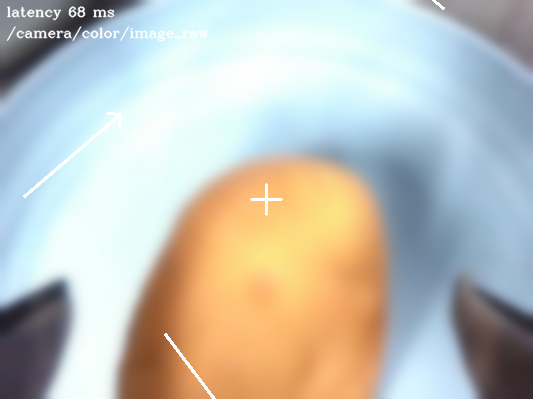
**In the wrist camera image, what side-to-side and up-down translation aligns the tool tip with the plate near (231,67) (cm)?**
left by 1, then up by 5

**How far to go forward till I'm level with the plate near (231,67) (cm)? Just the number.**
6

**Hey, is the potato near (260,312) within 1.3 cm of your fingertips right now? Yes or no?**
no

